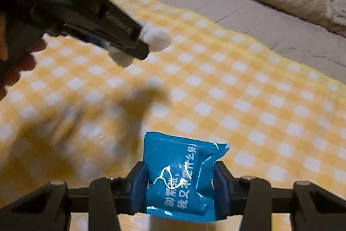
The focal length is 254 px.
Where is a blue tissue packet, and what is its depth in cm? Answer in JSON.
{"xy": [182, 180], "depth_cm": 12.8}
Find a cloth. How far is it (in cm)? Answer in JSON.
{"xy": [244, 106], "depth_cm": 34.0}
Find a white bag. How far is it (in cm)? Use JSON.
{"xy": [154, 36], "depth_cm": 20.0}
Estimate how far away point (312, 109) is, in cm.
34.0
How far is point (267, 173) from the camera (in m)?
0.26
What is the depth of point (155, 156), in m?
0.13
